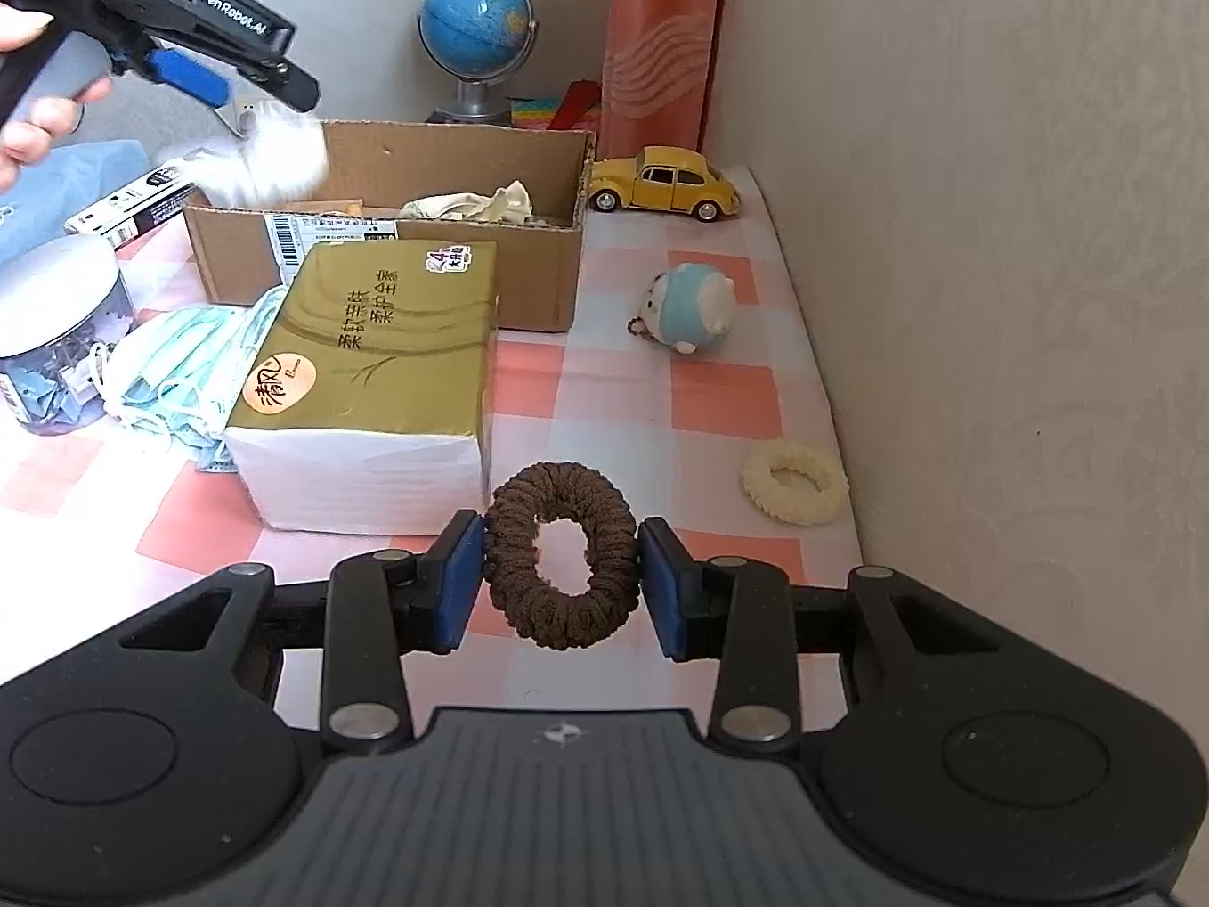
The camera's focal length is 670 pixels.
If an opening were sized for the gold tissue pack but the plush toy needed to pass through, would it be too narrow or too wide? Too wide.
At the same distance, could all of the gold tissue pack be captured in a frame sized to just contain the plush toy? No.
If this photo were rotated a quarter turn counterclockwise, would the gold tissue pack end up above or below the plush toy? Below.
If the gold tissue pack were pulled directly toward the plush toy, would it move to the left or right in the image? Right.
